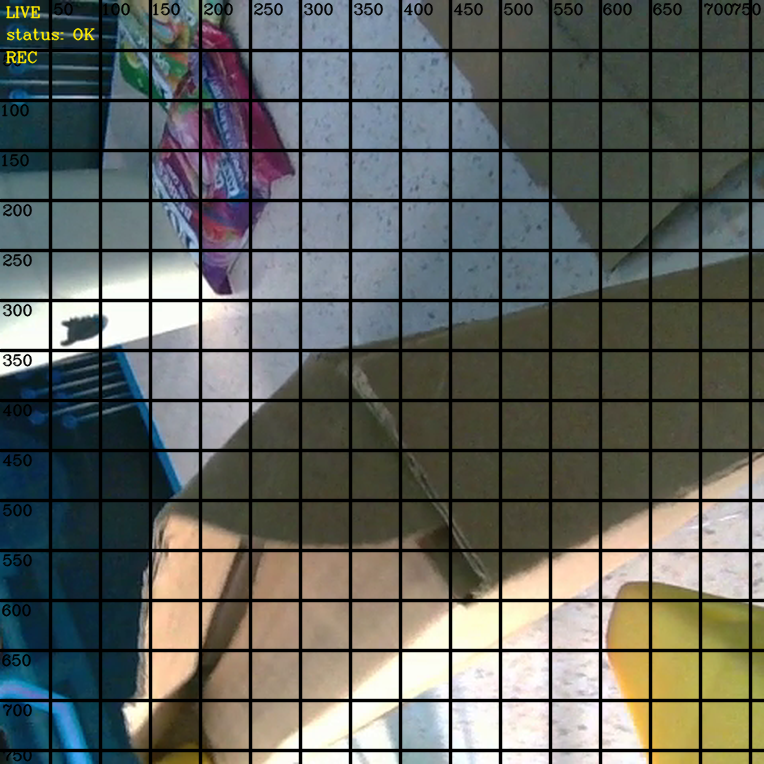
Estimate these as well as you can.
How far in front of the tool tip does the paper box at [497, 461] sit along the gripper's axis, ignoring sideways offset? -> 0.025 m
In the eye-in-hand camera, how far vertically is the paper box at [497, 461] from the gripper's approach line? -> 0.012 m up
